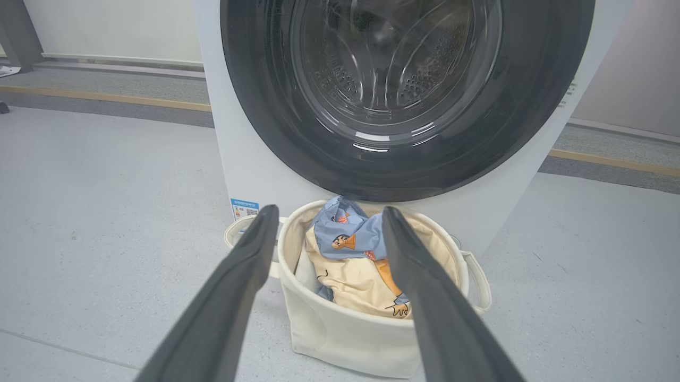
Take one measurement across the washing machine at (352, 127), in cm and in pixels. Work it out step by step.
Real span ≈ 60.4 cm
Edges: (215, 127), (563, 127)
Apparent span = 563 - 215 = 348 px
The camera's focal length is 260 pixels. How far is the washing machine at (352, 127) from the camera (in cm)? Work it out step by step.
Depth = focal length × real span / apparent span = 260 × 60.4 / 348 = 45.1 cm
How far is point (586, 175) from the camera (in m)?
1.134
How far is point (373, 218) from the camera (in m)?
0.476
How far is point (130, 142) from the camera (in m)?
1.104
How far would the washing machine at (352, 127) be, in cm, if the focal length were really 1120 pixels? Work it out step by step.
Depth = focal length × real span / apparent span = 1120 × 60.4 / 348 = 194.4 cm
